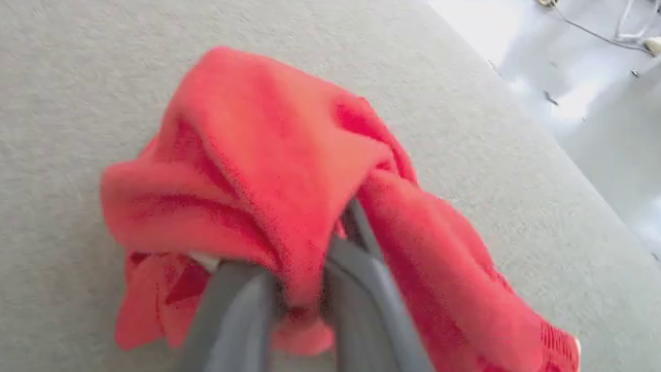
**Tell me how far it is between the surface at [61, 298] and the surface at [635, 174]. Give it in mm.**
1749 millimetres

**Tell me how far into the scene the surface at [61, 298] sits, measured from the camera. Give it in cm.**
17.1 centimetres

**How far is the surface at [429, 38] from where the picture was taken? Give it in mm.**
484 millimetres

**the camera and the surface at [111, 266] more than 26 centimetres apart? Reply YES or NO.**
NO

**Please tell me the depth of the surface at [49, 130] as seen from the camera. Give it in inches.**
8.0 inches

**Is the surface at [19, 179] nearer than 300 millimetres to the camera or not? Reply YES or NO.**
YES

